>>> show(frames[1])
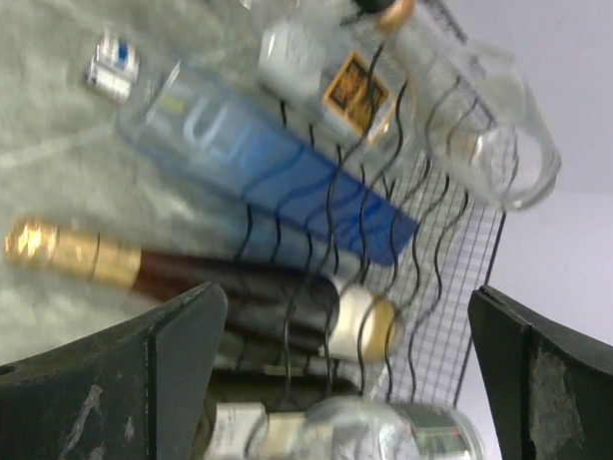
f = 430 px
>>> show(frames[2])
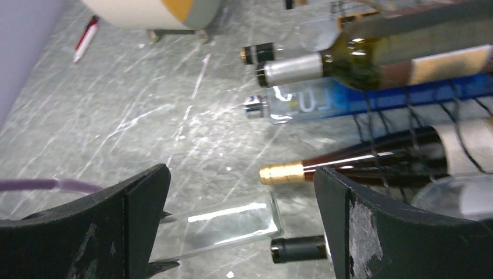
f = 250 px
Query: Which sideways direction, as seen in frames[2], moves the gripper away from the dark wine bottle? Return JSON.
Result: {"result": "left"}
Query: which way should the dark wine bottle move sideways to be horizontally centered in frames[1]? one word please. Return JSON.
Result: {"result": "right"}
